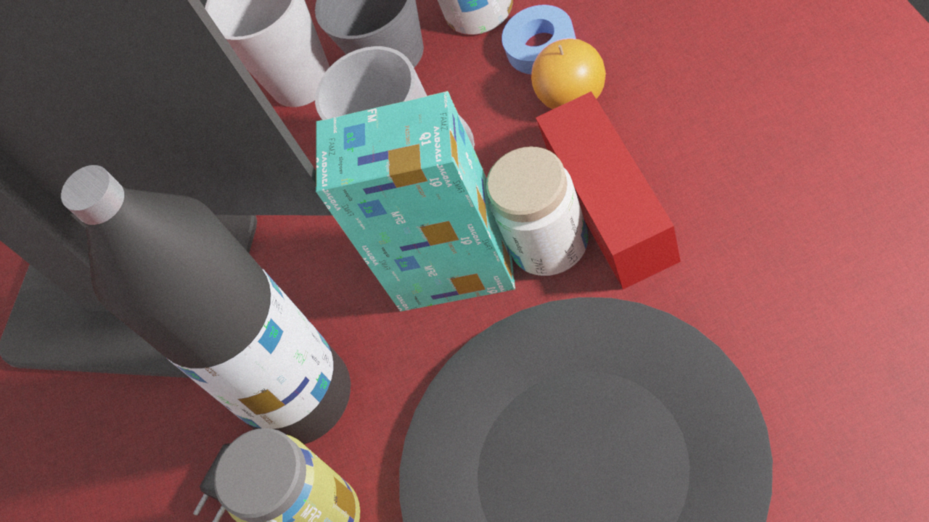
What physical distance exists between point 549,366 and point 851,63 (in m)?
0.355

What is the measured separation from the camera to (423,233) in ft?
2.564

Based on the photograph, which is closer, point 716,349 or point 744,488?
point 744,488

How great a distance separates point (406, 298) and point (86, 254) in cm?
25.8

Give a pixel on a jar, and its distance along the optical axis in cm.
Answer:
(281, 482), 70.6 cm

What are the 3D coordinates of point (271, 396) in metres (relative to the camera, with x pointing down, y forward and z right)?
(0.096, 0.770, -0.138)

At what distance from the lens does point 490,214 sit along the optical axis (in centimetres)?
81.5

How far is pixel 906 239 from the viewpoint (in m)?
0.798

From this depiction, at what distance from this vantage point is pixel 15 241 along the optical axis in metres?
0.847

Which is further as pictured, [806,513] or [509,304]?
[509,304]

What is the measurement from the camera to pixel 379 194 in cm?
73.6

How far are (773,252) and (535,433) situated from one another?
227mm

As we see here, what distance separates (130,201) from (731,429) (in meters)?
0.426

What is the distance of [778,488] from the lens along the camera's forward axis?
736 millimetres

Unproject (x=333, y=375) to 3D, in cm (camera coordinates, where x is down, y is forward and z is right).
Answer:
(8.7, 82.7, -10.0)

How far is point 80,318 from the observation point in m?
0.953

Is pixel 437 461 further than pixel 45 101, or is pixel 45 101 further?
pixel 437 461

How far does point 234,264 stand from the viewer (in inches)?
26.82

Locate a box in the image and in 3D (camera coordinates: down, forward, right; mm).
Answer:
(414, 201), at (-41, 745, -35)
